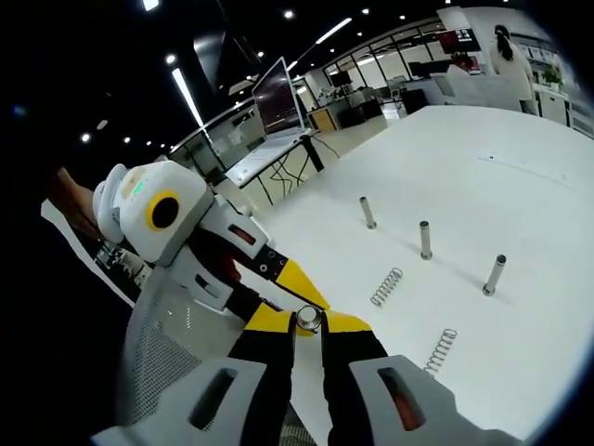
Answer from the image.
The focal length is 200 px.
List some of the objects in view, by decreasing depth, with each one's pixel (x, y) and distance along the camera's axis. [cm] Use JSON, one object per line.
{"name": "computer monitor", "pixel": [339, 79], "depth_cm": 406.9}
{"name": "laptop", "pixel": [277, 103], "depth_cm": 55.4}
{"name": "computer monitor", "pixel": [275, 98], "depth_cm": 54.2}
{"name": "metal spring", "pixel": [381, 294], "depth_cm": 22.4}
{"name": "metal spring", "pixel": [437, 358], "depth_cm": 12.9}

